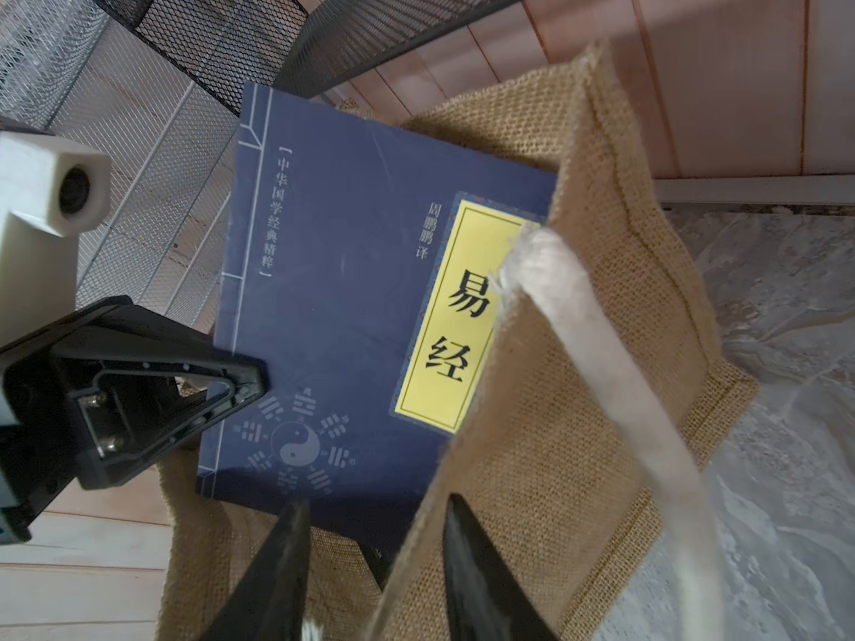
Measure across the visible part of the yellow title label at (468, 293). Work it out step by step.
Actual size ≈ 8.2 cm
Opposite edges: (423, 421), (498, 210)
Size in pixels = √((498 - 423)² + (421 - 210)²) = 224 px
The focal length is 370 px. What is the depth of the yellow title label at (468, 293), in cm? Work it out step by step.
Depth = focal length × actual size / size in pixels = 370 × 8.2 / 224 = 13.5 cm
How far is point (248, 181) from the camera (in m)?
0.13
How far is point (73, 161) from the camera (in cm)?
12.5
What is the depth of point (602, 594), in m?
0.23
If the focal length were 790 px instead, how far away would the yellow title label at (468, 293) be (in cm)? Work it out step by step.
Depth = focal length × actual size / size in pixels = 790 × 8.2 / 224 = 28.9 cm
